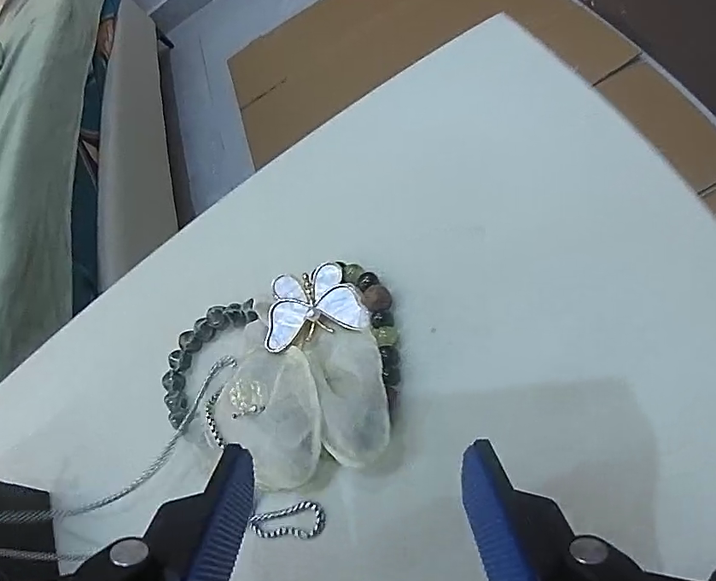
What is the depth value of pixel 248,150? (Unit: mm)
1021
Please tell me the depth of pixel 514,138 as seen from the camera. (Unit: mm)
197
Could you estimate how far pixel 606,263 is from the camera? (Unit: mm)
161
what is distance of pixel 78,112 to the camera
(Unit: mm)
726
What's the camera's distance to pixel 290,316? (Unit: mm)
200
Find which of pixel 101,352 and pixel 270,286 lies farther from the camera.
pixel 101,352
